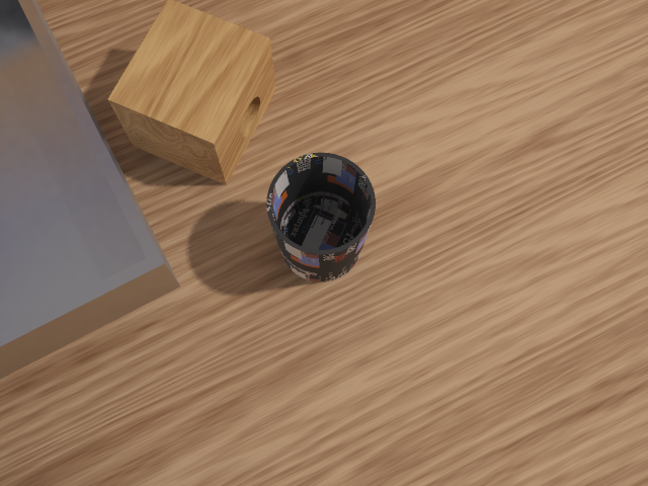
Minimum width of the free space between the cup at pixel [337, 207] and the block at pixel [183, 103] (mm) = 37 mm
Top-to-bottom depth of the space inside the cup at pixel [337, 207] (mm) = 56 mm
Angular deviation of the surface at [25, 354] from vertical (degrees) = 0 degrees
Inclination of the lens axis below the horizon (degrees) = 72 degrees
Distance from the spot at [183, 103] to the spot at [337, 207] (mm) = 97 mm
